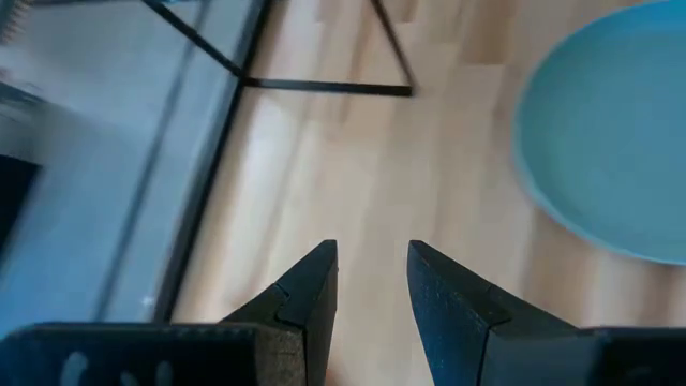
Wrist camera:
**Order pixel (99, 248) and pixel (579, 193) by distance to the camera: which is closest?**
pixel (579, 193)

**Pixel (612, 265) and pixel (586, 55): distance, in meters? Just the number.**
0.161

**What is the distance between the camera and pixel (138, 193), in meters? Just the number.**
1.755

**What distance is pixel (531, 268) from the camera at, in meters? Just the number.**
0.258

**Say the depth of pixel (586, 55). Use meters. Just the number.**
0.269

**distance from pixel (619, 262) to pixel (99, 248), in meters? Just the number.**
2.145

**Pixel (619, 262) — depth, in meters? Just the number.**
0.238

